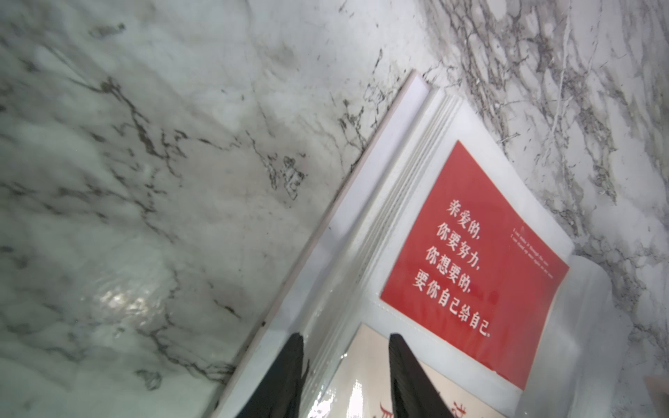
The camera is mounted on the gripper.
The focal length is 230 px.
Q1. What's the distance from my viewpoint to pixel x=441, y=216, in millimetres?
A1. Roughly 130 mm

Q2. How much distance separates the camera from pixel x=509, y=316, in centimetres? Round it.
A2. Roughly 16 cm

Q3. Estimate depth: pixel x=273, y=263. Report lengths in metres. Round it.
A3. Roughly 0.11 m

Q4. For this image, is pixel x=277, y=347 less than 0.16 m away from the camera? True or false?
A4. True

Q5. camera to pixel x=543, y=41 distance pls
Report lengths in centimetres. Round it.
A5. Roughly 19 cm

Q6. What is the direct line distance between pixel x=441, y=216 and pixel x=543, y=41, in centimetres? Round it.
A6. Roughly 18 cm

